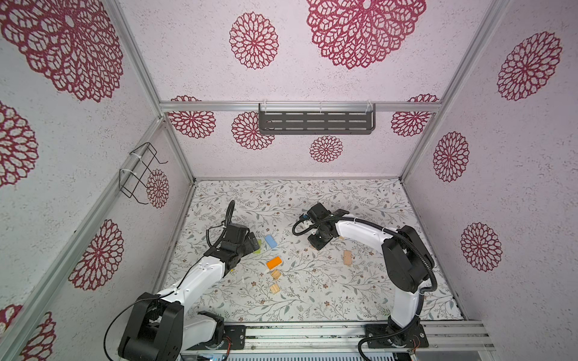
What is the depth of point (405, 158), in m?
1.19
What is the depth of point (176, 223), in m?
1.11
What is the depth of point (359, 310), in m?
0.81
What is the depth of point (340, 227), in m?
0.66
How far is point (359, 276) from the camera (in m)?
0.90
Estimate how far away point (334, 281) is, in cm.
88.2
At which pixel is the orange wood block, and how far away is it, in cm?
(271, 264), 92.2 cm
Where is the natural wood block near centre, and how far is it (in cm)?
(276, 274), 88.4 cm
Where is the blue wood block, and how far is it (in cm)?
(271, 242), 98.3 cm
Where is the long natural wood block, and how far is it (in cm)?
(347, 254), 94.8 cm
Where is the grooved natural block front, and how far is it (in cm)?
(275, 288), 85.1 cm
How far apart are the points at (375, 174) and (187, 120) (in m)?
1.01
